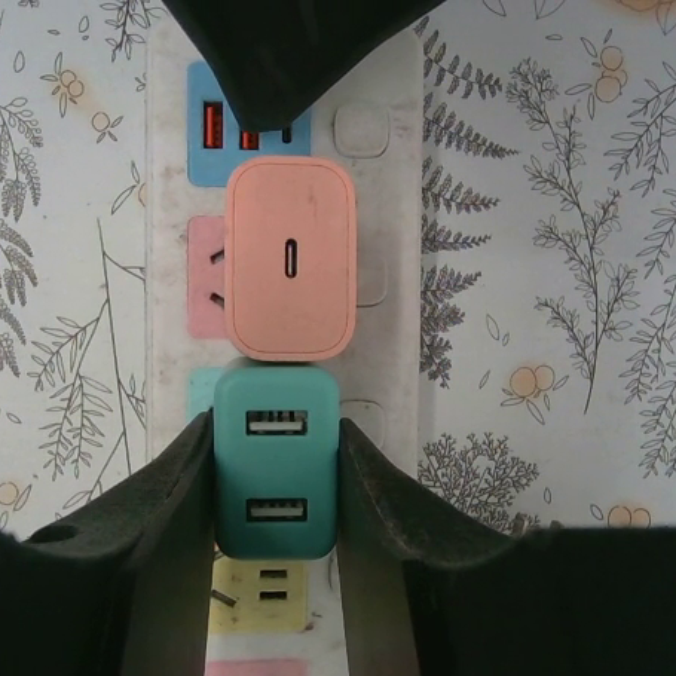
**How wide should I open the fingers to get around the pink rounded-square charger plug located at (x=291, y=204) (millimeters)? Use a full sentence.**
The estimated width of the pink rounded-square charger plug located at (x=291, y=204) is 27 millimeters.

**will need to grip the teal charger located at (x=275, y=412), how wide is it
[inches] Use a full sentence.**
The width across the teal charger located at (x=275, y=412) works out to 1.0 inches.

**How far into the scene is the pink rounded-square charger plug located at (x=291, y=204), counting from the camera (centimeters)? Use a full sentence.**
Measured from the camera, the pink rounded-square charger plug located at (x=291, y=204) is 12.0 centimeters away.

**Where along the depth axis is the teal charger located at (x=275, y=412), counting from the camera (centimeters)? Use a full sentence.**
Relative to the camera, the teal charger located at (x=275, y=412) sits at a depth of 12.1 centimeters.

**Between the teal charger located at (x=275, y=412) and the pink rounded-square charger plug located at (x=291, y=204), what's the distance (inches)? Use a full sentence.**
The vector from the teal charger located at (x=275, y=412) to the pink rounded-square charger plug located at (x=291, y=204) has a length of 1.7 inches.

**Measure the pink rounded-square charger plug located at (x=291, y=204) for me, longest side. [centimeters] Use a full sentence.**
The physical length of the pink rounded-square charger plug located at (x=291, y=204) comes to roughly 4.2 centimeters.

